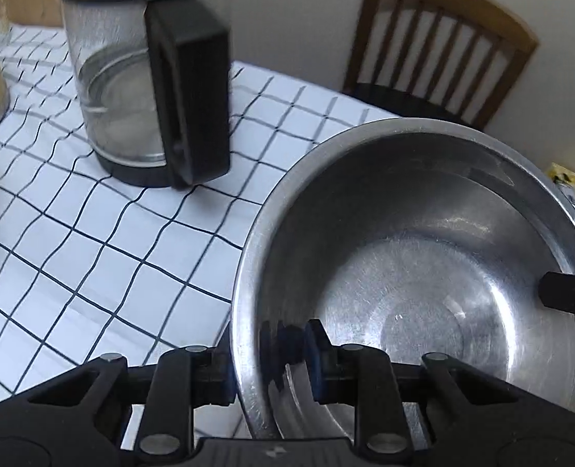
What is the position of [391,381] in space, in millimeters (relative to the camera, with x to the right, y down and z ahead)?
(24, 34, 83)

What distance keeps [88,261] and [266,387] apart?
22.7 cm

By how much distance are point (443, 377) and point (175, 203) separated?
0.910 ft

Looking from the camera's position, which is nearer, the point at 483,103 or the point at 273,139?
the point at 273,139

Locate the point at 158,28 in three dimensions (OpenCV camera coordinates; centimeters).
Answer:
(-7.1, -11.4, 18.5)

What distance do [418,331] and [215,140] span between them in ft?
0.52

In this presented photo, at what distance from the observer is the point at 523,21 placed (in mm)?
715

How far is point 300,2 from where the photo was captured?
3.048 feet

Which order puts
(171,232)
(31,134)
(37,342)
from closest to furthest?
(37,342), (171,232), (31,134)

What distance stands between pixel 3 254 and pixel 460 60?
3.479 feet

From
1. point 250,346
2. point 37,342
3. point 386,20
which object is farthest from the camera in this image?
point 386,20

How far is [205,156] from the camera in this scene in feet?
0.78

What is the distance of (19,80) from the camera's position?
383mm

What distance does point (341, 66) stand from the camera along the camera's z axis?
3.477ft

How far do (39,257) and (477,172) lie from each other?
0.32 meters

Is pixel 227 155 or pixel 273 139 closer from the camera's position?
pixel 227 155

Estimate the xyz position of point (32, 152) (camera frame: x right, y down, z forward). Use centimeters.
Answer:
(-25.9, -8.4, 32.8)

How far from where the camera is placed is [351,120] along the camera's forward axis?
0.41 m

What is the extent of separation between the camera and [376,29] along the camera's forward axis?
2.914ft

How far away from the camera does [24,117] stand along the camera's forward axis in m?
0.35

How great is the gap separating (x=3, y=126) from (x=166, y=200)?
239mm

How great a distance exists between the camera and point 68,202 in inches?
11.93

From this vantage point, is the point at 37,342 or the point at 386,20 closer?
the point at 37,342
